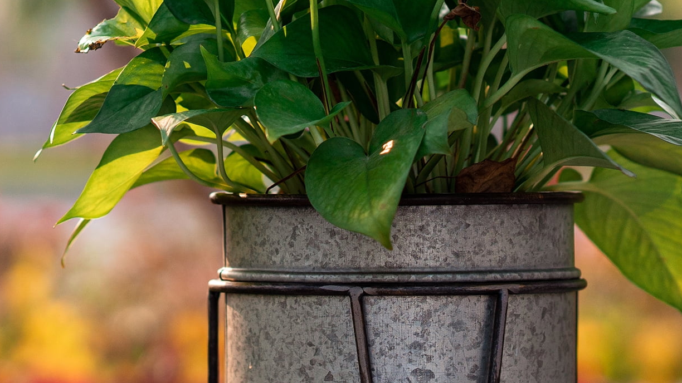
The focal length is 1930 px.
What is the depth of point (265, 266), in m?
1.068
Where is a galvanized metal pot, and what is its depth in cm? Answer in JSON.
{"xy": [400, 330], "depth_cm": 104.3}
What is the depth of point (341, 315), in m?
1.048
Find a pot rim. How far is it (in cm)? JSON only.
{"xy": [412, 199], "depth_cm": 104.3}
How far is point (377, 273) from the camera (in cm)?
104.4
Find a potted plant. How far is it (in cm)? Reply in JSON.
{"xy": [413, 126], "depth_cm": 100.4}
